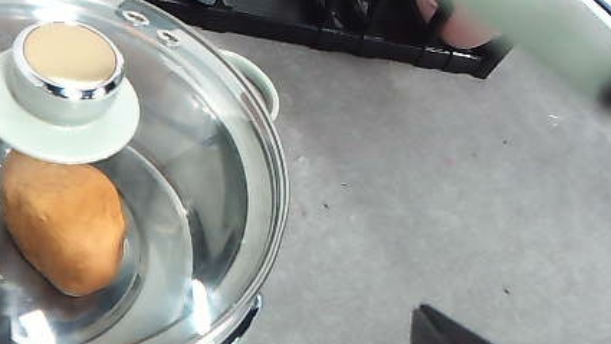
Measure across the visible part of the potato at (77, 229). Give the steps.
Physical span ≈ 6.6 cm
Opposite edges: (5, 216), (122, 238)
Span in the image = √((122 − 5)² + (238 − 216)²) = 119 px
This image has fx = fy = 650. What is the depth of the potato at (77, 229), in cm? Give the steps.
Distance = focal length × physical span / span in the image = 650 × 6.6 / 119 = 36.1 cm
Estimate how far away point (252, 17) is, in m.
0.638
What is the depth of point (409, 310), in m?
0.506
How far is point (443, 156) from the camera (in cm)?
63.6
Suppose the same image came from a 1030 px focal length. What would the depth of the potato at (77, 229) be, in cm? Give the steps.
Distance = focal length × physical span / span in the image = 1030 × 6.6 / 119 = 57.1 cm
